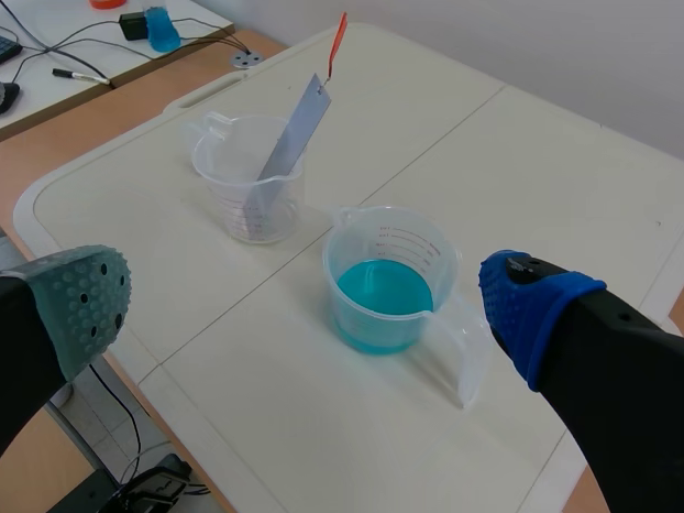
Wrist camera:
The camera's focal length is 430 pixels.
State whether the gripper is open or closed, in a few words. The gripper is open.
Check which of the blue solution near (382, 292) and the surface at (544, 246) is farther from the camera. surface at (544, 246)
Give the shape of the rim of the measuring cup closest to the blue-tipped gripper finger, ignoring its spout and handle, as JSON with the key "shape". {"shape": "round"}
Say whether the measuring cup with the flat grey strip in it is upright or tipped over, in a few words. It is upright.
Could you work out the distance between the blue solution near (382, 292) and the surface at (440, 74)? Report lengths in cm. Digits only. 37.4
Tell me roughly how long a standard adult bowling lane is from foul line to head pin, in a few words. About 18 metres (60 feet).
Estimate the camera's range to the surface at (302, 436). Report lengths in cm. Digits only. 31.0
